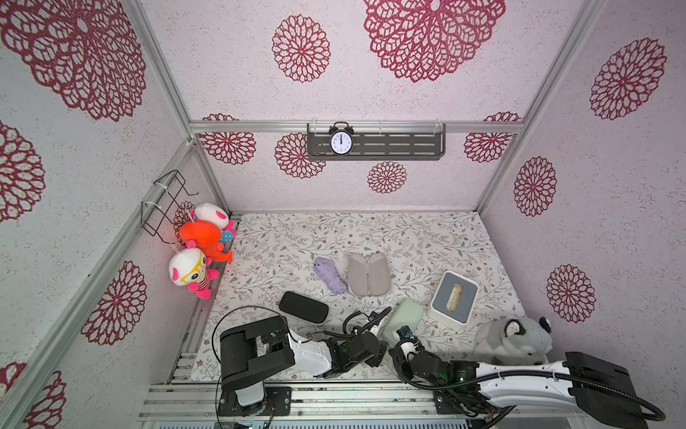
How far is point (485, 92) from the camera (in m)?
0.878
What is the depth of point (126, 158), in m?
0.694
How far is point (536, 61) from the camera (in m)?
0.812
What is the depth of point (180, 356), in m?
0.861
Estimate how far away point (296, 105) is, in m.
0.909
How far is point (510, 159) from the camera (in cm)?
104.0
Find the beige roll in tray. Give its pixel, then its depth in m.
(452, 303), 0.929 m
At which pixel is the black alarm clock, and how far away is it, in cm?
(341, 142), 91.9 cm
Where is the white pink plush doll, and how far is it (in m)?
(208, 212), 0.955 m
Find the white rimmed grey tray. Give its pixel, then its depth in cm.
(453, 299), 94.2 cm
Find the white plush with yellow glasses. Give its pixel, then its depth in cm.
(188, 266), 81.5 cm
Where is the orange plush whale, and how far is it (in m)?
(205, 235), 0.897 m
